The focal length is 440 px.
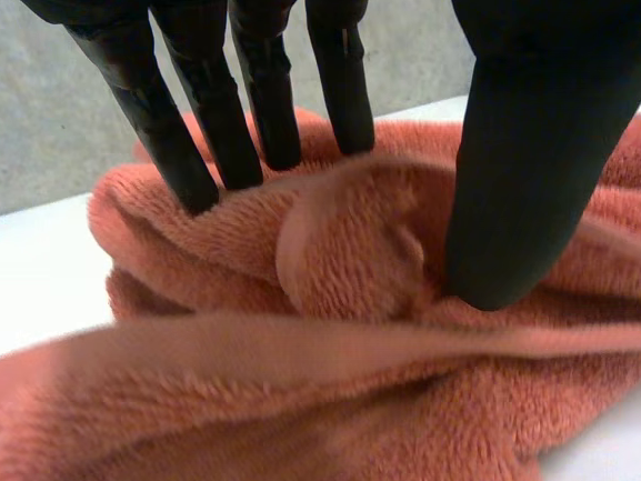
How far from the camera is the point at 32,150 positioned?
0.551 m

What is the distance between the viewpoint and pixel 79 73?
555 mm

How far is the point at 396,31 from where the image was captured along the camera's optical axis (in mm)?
776

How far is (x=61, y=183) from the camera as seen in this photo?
1.891ft

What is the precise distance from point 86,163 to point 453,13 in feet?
2.307

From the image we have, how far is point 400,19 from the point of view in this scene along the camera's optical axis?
2.535 ft

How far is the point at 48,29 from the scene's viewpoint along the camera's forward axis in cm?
52.9

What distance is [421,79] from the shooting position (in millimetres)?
834

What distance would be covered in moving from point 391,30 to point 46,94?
1.804 feet

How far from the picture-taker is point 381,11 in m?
0.750

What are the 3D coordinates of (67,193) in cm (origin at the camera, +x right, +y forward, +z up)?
(-33.3, 58.2, 6.1)

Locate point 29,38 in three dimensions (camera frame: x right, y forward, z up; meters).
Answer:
(-0.341, 0.521, 0.237)

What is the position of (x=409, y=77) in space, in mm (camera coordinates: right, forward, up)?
(168, 817, 308)

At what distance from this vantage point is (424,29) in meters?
0.807
